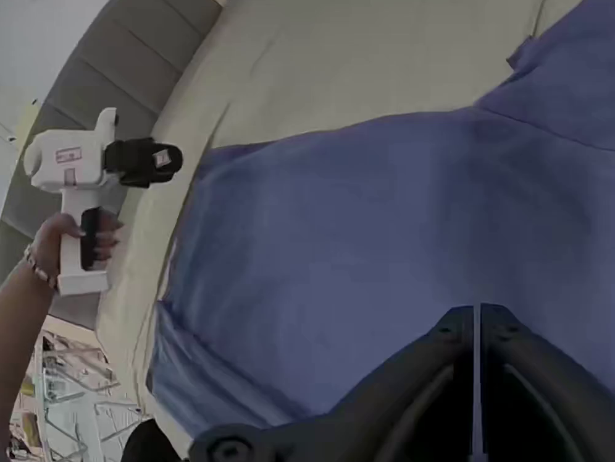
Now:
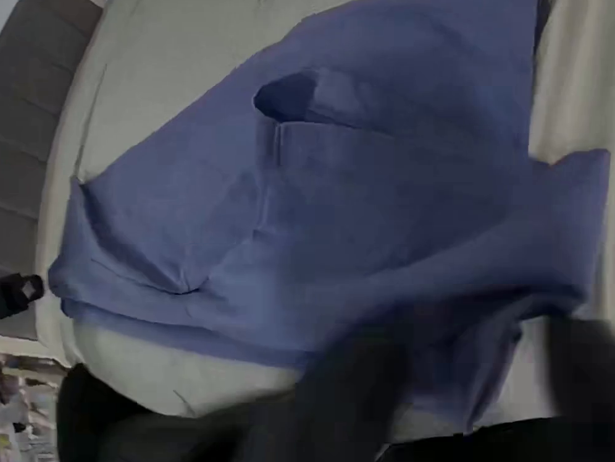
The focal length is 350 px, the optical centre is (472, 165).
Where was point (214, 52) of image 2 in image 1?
[394, 265]
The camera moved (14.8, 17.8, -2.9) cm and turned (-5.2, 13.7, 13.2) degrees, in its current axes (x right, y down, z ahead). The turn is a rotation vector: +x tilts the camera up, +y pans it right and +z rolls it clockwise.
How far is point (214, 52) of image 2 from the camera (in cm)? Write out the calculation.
In image 1: (394, 265)
Lens distortion: too large to triangulate
Depth by eye ≈ 26.6 cm
